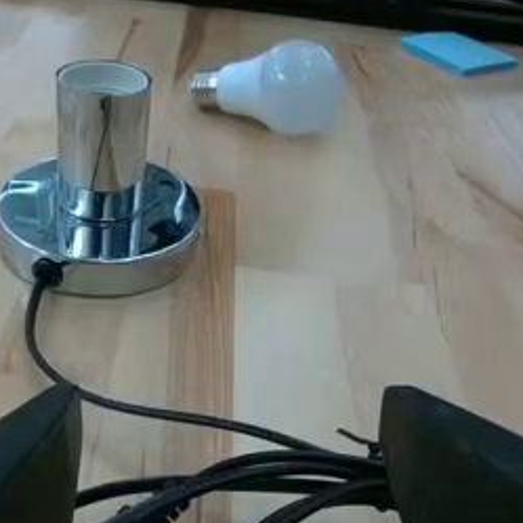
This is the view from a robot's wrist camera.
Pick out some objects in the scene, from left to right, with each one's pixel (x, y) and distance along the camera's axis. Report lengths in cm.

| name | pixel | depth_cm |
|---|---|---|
| white light bulb | [297, 87] | 41.1 |
| blue sticky note | [463, 55] | 58.8 |

